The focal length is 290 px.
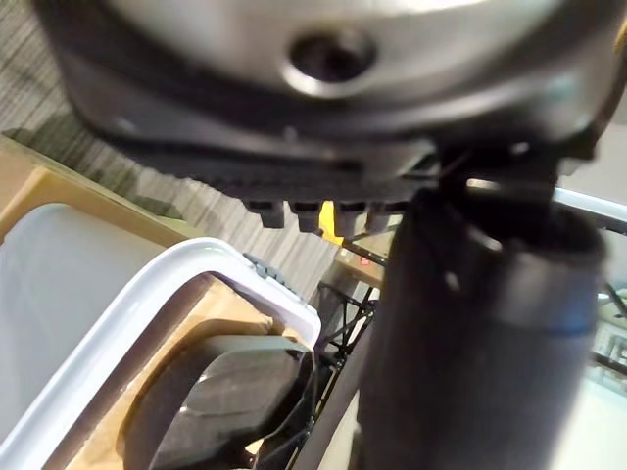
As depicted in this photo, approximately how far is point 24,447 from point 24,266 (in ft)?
0.726

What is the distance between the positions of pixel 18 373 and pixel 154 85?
0.353 meters

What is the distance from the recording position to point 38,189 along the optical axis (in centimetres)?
41.3

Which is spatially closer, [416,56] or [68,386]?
[416,56]

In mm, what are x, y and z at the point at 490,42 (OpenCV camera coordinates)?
(19, -25, 35)

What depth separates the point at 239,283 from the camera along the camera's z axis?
33.7cm

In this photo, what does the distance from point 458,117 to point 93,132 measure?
0.058 meters

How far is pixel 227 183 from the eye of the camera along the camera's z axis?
0.210 ft

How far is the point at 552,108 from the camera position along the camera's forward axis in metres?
0.041

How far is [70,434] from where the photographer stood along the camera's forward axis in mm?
237

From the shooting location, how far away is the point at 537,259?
0.041 metres

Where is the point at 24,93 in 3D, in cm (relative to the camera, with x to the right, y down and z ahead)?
(-51.8, -28.0, 49.1)

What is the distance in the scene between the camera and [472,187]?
0.050 m

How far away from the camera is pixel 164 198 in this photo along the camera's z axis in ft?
2.543

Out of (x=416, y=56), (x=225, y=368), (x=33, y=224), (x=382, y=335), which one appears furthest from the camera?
(x=33, y=224)

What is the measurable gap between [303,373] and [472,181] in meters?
0.499

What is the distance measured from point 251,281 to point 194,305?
0.285ft

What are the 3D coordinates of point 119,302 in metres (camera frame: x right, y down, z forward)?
(-0.166, 0.036, 0.236)

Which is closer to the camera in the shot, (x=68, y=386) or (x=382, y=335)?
(x=382, y=335)

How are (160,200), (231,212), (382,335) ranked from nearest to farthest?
(382,335)
(160,200)
(231,212)

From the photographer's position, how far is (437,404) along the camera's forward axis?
0.049 metres

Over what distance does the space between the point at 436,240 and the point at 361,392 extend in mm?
39

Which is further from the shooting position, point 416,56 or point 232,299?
point 232,299
